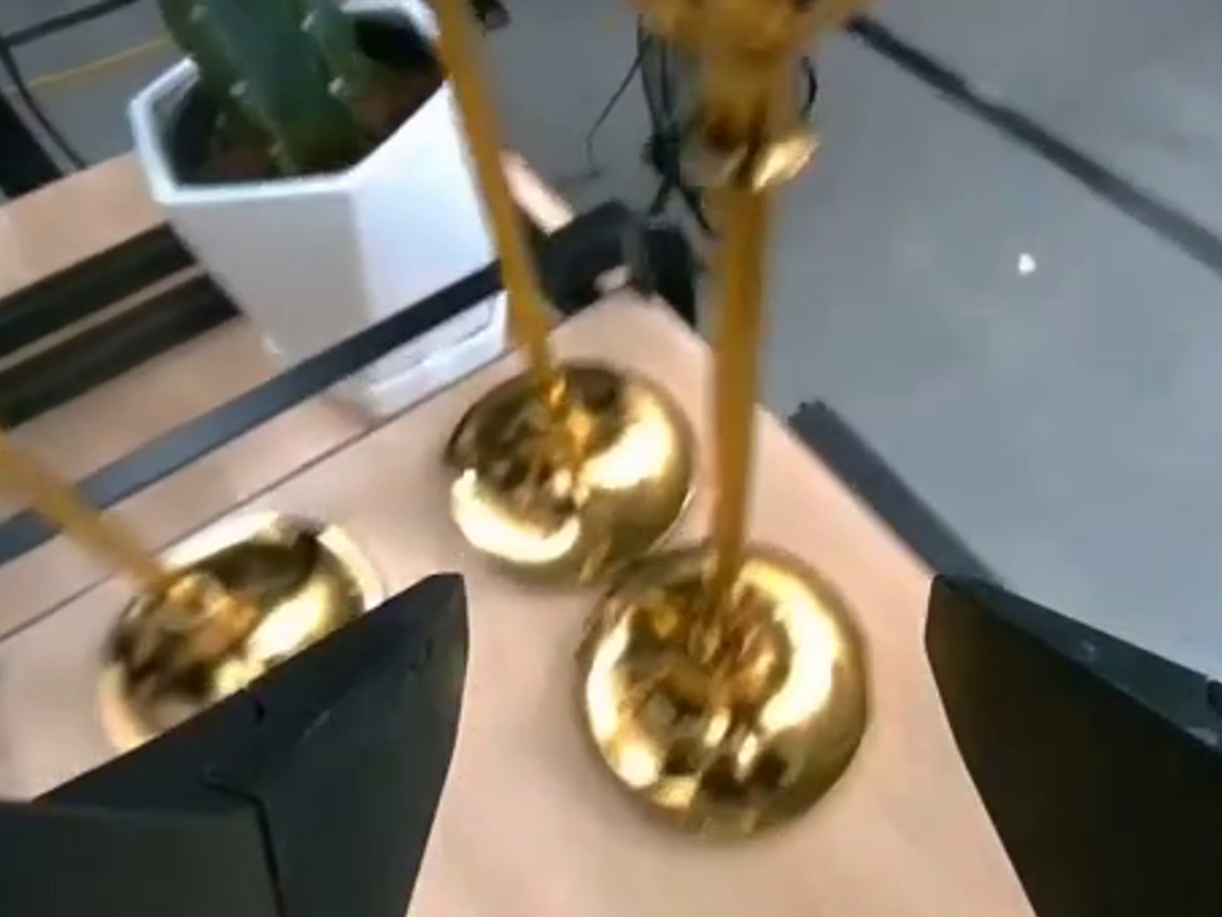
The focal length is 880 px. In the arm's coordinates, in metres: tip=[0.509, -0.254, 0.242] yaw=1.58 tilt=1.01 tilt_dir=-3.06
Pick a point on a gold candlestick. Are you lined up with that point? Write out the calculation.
Gold candlestick: at (570, 443)
Where the gripper would land if it went straight down: (734, 810)
Gap right in the image ≈ -0.035 m
Gap up in the image ≈ 0.085 m
Image right, in the arm's axes = (cos(yaw), sin(yaw)) = (cos(1.58), sin(1.58)) = (-0.009, 1.000)
Image up, in the arm's axes = (-sin(yaw), cos(yaw)) = (-1.000, -0.009)
Move = gap right × image right + gap up × image up = -0.035 × (-0.009, 1.000) + 0.085 × (-1.000, -0.009) = (-0.085, -0.036) m
Target = tip + move = (0.509, -0.254) + (-0.085, -0.036) = (0.424, -0.290) m
Distance to move = √((-0.085)² + (-0.036)²) = 0.092 m
Lined up (within 0.02 m)? 0.092 ≥ 0.02, so no
